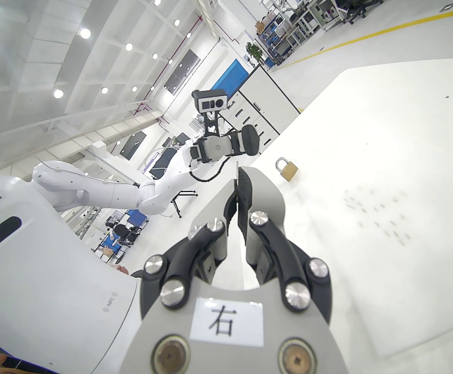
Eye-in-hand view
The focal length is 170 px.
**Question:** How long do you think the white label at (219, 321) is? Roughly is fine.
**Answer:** 2 centimetres

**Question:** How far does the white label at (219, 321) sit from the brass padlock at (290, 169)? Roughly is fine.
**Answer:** 43 centimetres

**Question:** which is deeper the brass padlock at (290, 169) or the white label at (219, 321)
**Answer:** the brass padlock

